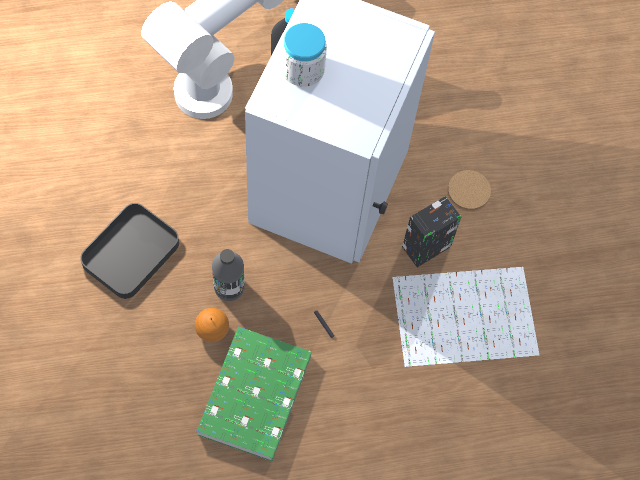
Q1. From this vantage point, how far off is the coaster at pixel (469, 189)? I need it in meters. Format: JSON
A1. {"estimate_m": 2.77}

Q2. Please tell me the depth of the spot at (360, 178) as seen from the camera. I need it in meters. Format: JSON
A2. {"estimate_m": 2.32}

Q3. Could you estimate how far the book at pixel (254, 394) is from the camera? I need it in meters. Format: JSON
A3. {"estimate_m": 2.52}

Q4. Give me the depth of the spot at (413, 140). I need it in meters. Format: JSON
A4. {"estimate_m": 2.82}

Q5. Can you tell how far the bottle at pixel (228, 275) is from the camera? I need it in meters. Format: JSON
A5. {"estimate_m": 2.52}

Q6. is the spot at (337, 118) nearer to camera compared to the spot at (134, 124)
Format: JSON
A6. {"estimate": true}

